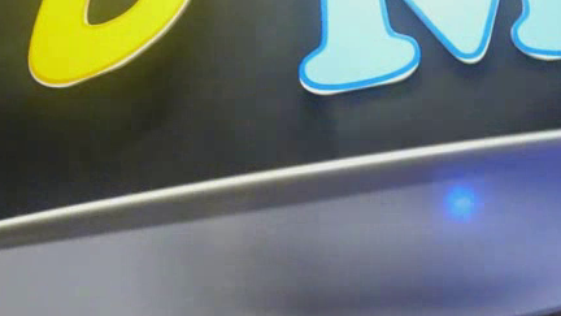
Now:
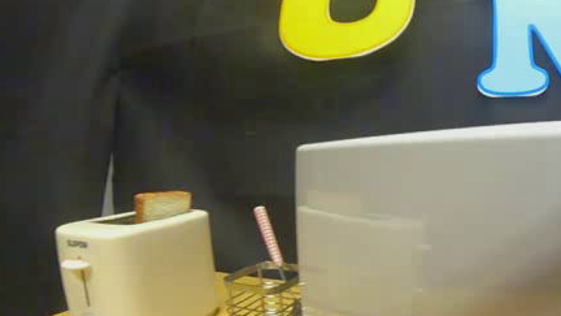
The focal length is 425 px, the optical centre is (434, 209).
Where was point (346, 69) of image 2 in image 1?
[109, 93]
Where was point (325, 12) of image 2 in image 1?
[82, 15]
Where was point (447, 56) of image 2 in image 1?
[252, 44]
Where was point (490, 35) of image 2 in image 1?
[316, 0]
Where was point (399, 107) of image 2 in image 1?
[180, 136]
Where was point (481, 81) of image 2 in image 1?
[305, 71]
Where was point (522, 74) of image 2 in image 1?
[374, 49]
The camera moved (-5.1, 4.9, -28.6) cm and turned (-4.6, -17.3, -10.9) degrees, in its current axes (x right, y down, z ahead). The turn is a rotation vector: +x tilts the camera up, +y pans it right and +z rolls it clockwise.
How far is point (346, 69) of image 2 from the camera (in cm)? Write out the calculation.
Match in image 1: (109, 93)
Lens distortion: too large to triangulate
Estimated depth ≈ 69.5 cm
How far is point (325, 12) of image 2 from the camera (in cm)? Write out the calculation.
Match in image 1: (82, 15)
Lens distortion: too large to triangulate
Estimated depth ≈ 69.1 cm
